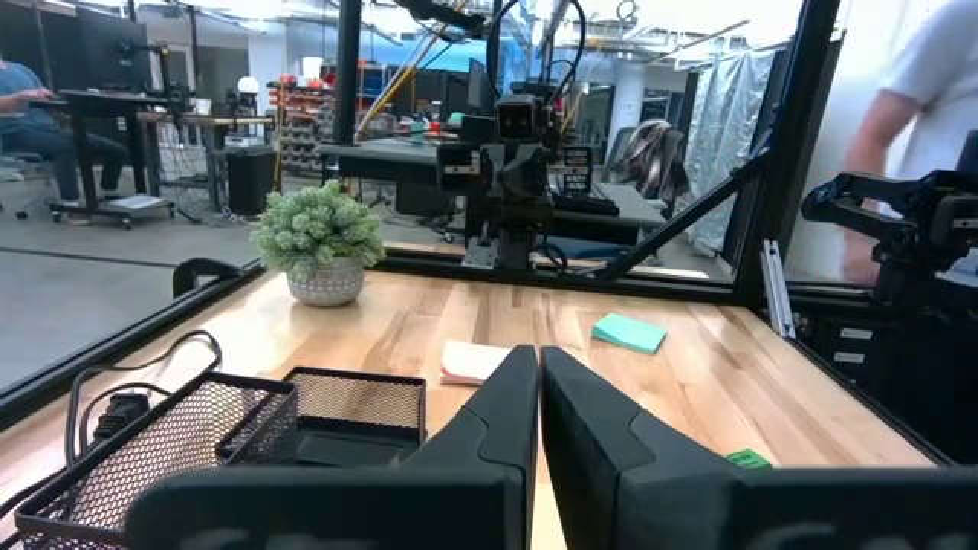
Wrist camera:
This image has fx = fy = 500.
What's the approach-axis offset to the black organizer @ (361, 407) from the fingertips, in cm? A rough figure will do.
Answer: 23cm
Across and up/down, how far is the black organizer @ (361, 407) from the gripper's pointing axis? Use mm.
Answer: 114mm left; 170mm down
